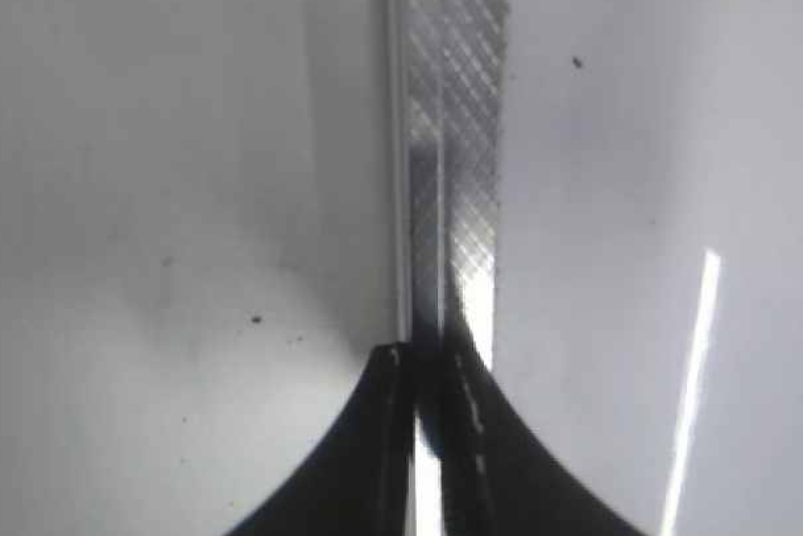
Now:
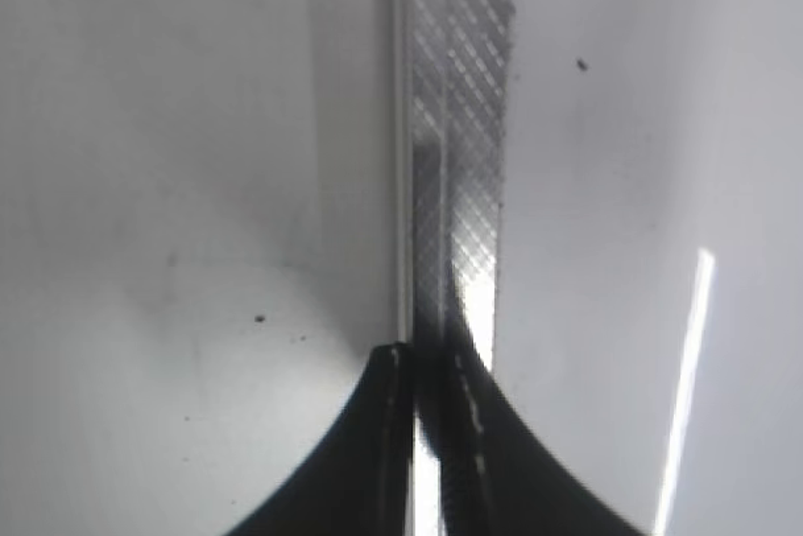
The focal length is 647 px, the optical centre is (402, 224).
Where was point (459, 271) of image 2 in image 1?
[458, 270]
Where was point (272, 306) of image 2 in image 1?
[268, 307]
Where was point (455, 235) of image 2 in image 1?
[453, 235]
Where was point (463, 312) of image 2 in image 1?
[462, 311]
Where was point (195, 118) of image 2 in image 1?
[191, 119]
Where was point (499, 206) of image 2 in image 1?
[496, 205]
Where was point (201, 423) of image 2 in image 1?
[200, 423]
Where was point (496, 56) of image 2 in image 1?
[491, 55]
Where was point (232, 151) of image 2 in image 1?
[228, 152]
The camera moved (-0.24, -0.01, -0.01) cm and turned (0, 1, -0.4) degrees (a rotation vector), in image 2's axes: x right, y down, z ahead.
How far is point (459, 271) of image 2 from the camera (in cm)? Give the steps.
In image 1: (458, 270)
Lens distortion: small
With the camera's turn undone = (458, 270) rotated by (0, -1, 0.4) degrees = (446, 270)
Parallax in x = 446 - 459 = -13 px
Pixels from centre = 446 - 402 = 44 px
Depth = (focal length * move right - pixels from centre * move ahead) / parallax = (647 * (-0.24) - 44 * (-0.01)) / (-13) = (-155.28 - (-0.44)) / (-13) = -154.84 / (-13) = 11.9 cm
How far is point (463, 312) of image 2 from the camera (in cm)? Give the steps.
In image 1: (462, 311)
Lens distortion: small
With the camera's turn undone = (462, 311) rotated by (0, -1, 0.4) degrees = (450, 311)
Parallax in x = 450 - 463 = -13 px
Pixels from centre = 450 - 402 = 48 px
Depth = (focal length * move right - pixels from centre * move ahead) / parallax = (647 * (-0.24) - 48 * (-0.01)) / (-13) = (-155.28 - (-0.48)) / (-13) = -154.8 / (-13) = 11.9 cm
